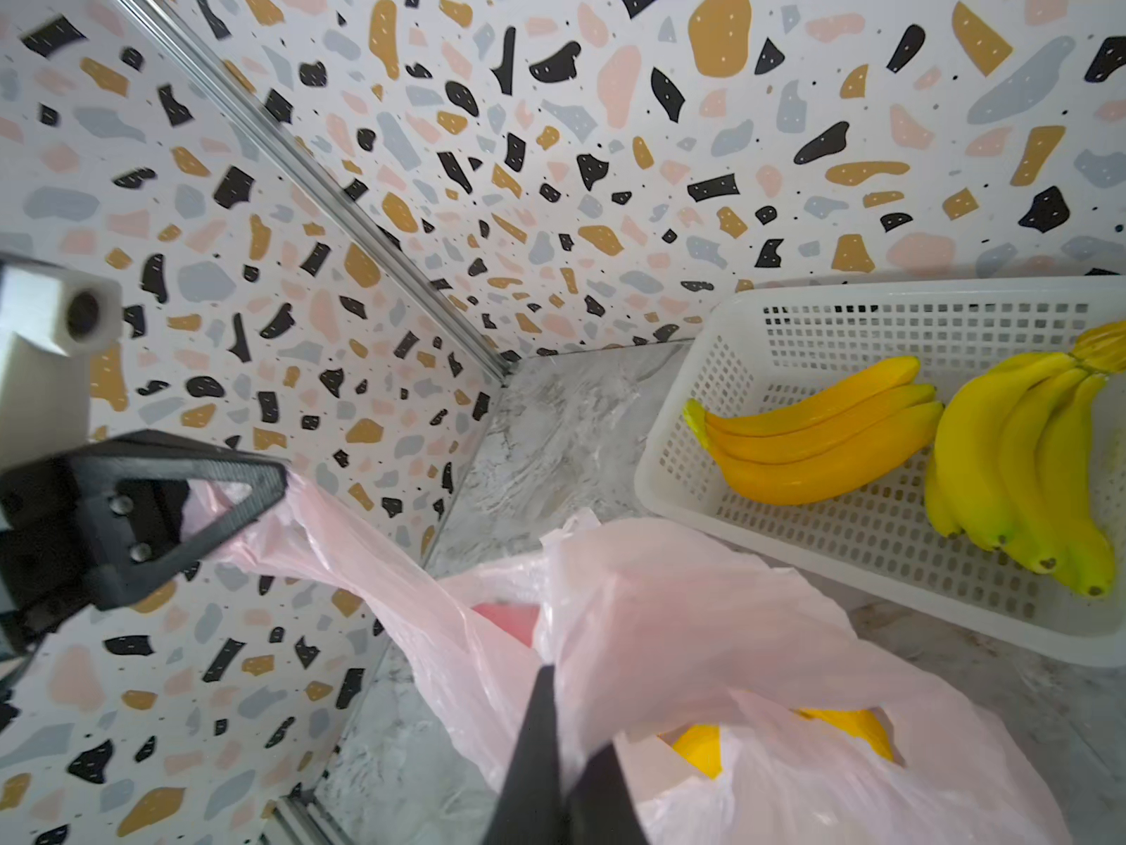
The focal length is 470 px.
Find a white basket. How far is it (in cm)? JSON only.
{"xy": [782, 341], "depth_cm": 53.5}
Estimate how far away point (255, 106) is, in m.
0.635
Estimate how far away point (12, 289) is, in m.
0.181
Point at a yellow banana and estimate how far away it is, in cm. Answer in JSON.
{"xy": [895, 371], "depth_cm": 42.7}
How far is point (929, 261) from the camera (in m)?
0.493
